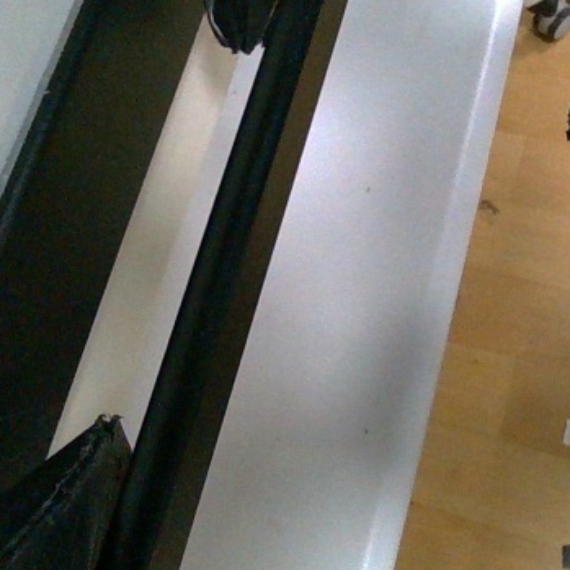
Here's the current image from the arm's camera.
The bar handle near (222, 298) lies roughly 3.1 centimeters from the fingertips.
